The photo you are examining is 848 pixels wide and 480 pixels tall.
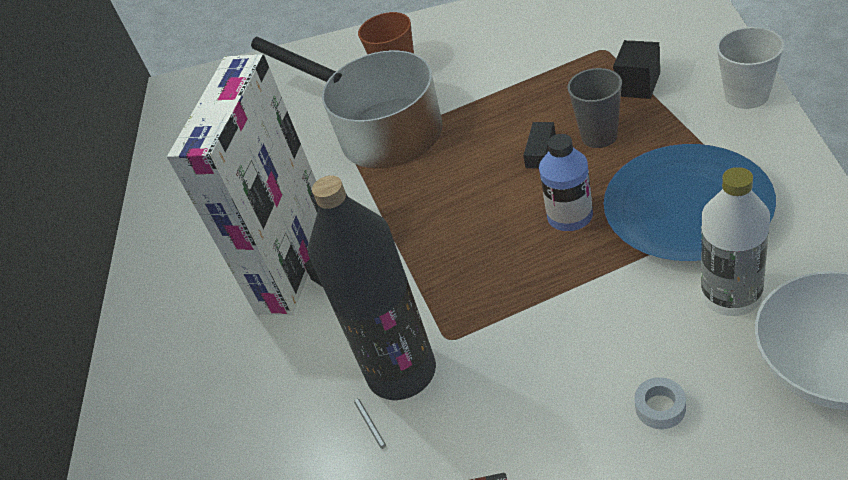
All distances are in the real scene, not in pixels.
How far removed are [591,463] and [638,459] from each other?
0.049 meters

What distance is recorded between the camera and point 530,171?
1266 mm

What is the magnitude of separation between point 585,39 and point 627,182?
365mm

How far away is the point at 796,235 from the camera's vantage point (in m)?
1.087

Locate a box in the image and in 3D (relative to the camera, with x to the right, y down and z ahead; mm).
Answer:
(250, 182), at (-208, -69, 1060)

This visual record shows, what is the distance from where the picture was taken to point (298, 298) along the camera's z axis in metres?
1.191

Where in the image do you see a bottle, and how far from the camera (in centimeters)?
(734, 246), 94.3 centimeters

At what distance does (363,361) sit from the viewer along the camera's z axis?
1.004 metres

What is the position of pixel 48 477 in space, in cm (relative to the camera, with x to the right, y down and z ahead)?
(-43.9, 27.7, 103.3)

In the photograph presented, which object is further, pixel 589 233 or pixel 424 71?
pixel 424 71

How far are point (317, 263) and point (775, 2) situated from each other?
2382mm

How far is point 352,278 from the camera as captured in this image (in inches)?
35.00

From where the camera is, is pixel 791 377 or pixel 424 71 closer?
pixel 791 377

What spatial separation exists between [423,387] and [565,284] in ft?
0.734

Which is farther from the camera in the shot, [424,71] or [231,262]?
[424,71]

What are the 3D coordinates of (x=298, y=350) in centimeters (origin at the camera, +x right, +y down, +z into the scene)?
(-16.1, 14.1, 113.2)

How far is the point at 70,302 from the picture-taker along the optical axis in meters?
1.178

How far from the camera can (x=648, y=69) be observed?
4.198 feet

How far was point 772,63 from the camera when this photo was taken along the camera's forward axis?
119.5 centimetres
